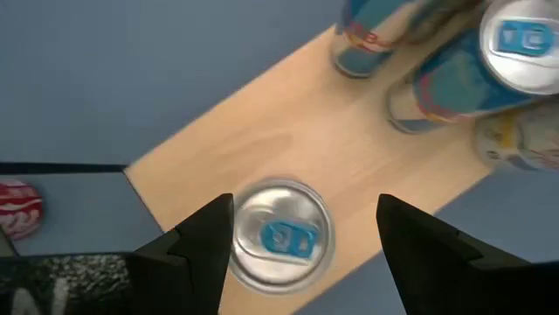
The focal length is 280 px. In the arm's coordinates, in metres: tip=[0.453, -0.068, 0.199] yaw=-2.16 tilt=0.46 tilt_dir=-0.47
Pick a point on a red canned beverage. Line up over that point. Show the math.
Red canned beverage: pixel (22, 211)
Where the gripper would land: (303, 196)
Offset right in the image ≈ -0.272 m
Offset up in the image ≈ -0.017 m
Image right, in the arm's axes = (cos(yaw), sin(yaw)) = (cos(-2.16), sin(-2.16)) = (-0.556, -0.831)
Image up, in the arm's axes = (-sin(yaw), cos(yaw)) = (0.831, -0.556)
Move = offset right × image right + offset up × image up = -0.272 × (-0.556, -0.831) + (-0.017) × (0.831, -0.556) = (0.137, 0.235) m
Target = tip + move = (0.453, -0.068) + (0.137, 0.235) = (0.590, 0.167) m
Length of the move = √(0.137² + 0.235²) = 0.272 m
Lined up already (within 0.02 m)? 0.272 ≥ 0.02, so no
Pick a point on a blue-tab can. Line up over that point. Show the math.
Blue-tab can: pixel (490, 73)
Where the gripper would land: (303, 196)
Offset right in the image ≈ 0.087 m
Offset up in the image ≈ 0.062 m
Image right, in the arm's axes = (cos(yaw), sin(yaw)) = (cos(-2.16), sin(-2.16)) = (-0.556, -0.831)
Image up, in the arm's axes = (-sin(yaw), cos(yaw)) = (0.831, -0.556)
Move = offset right × image right + offset up × image up = 0.087 × (-0.556, -0.831) + 0.062 × (0.831, -0.556) = (0.003, -0.107) m
Target = tip + move = (0.453, -0.068) + (0.003, -0.107) = (0.456, -0.175) m
Length of the move = √(0.003² + (-0.107)²) = 0.107 m
Lined up already (within 0.02 m)? 0.107 ≥ 0.02, so no
